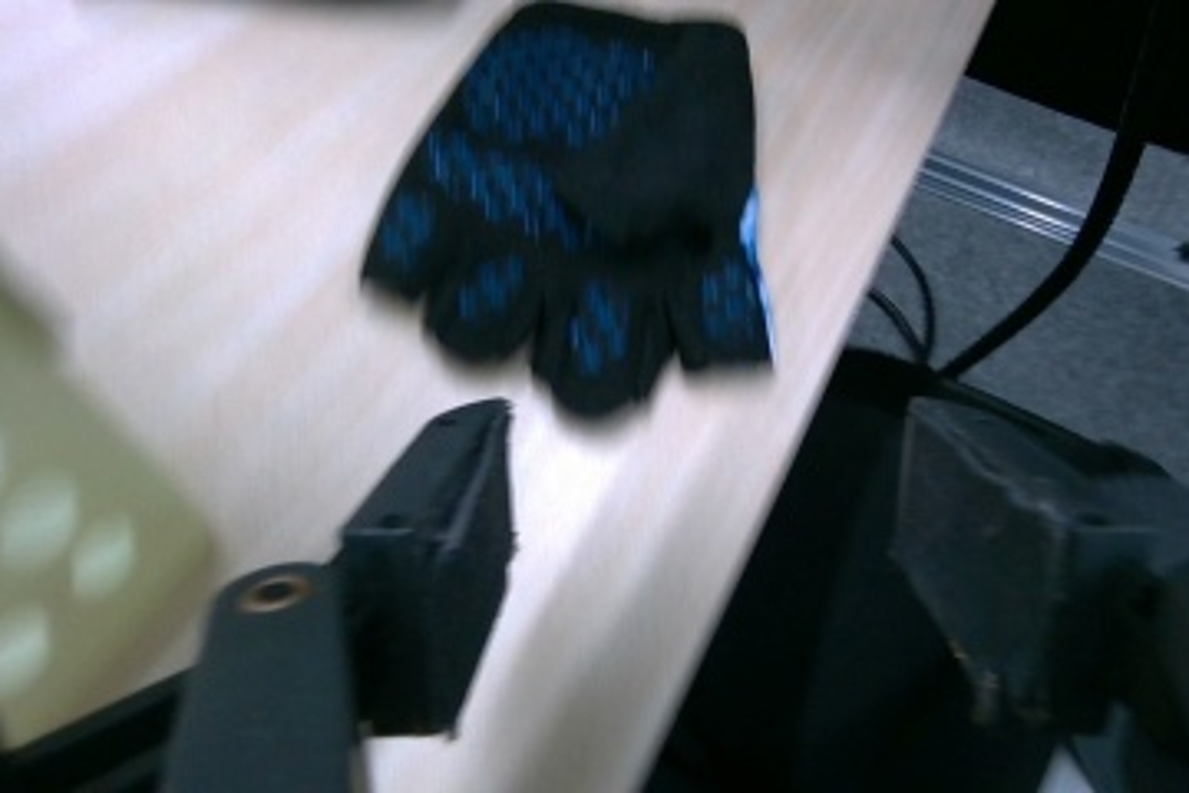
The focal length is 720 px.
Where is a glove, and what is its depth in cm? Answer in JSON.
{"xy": [566, 232], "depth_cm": 16.2}
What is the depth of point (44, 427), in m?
0.08
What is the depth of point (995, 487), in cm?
7.7
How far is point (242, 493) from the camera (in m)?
0.13
